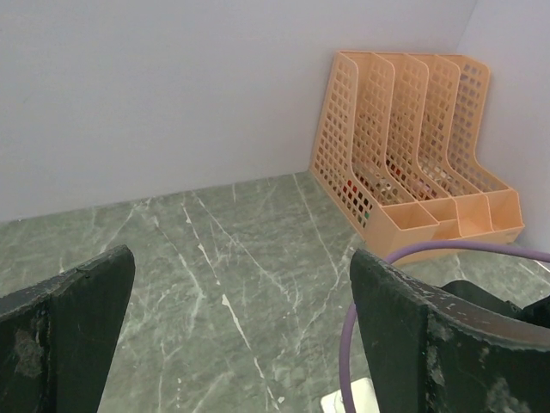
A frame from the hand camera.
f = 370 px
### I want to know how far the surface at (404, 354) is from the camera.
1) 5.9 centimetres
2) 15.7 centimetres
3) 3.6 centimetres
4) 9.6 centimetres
4)

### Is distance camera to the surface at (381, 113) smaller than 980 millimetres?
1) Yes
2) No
1)

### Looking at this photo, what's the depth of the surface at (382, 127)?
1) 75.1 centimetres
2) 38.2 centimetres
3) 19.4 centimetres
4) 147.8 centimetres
1)

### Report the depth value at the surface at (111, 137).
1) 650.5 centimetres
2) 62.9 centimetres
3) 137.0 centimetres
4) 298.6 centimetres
2)

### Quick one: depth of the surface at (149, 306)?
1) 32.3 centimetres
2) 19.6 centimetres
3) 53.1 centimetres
3)

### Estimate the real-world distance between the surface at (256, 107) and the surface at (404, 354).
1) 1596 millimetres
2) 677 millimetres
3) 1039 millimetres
2)

